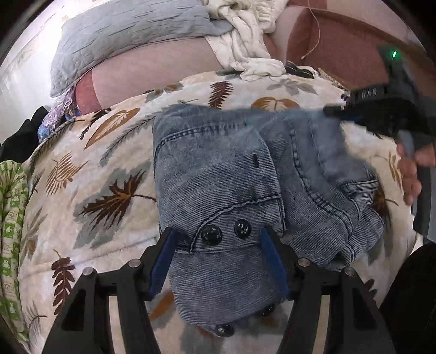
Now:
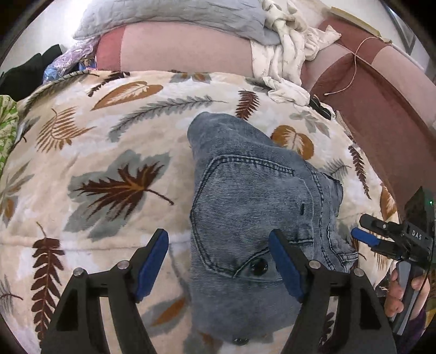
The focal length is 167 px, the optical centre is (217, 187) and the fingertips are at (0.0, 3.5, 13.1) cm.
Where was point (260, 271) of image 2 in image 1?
[215, 239]
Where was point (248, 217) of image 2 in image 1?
[188, 185]
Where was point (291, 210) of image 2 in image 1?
[241, 165]
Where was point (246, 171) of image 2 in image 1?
[183, 143]
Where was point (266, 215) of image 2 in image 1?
[208, 178]
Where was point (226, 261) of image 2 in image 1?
[180, 235]
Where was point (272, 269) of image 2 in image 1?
[230, 236]
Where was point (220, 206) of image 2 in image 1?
[162, 184]
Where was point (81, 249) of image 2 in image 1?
[86, 260]
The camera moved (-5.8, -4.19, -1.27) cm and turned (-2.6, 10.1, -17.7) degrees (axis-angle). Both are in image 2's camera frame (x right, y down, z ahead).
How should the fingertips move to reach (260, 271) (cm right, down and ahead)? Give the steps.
Same point in image 1: (215, 239)
Lens distortion: noticeable, but triangulation still works here
With the camera's turn undone = (215, 239) rotated by (2.6, -10.1, 17.7) degrees = (171, 224)
Parallax in x = 171 − 260 = -89 px
Pixels from centre = 171 − 217 = -46 px
Depth = (focal length × move right − pixels from centre × move ahead) ÷ parallax = (167 × (-5.8) − (-46) × (-1.27)) ÷ (-89) = (-968.6 − 58.42) ÷ (-89) = -1027.02 ÷ (-89) = 11.5 cm
Right of the camera ≈ 3.4 cm
Down from the camera ≈ 6.5 cm
From the fingertips = (right, down, depth) − fingertips = (3.4, 6.5, 11.5) − (0.0, 3.5, 13.1) = (3.4, 3.0, -1.6) cm
Between the fingers? no
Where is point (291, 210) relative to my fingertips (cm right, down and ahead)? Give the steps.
Same point in image 1: (241, 165)
Lens distortion: too large to triangulate
Estimated depth ≈ 14.7 cm
Right of the camera ≈ 7.1 cm
Down from the camera ≈ 2.2 cm
From the fingertips = (right, down, depth) − fingertips = (7.1, 2.2, 14.7) − (0.0, 3.5, 13.1) = (7.1, -1.3, 1.6) cm
Between the fingers? no
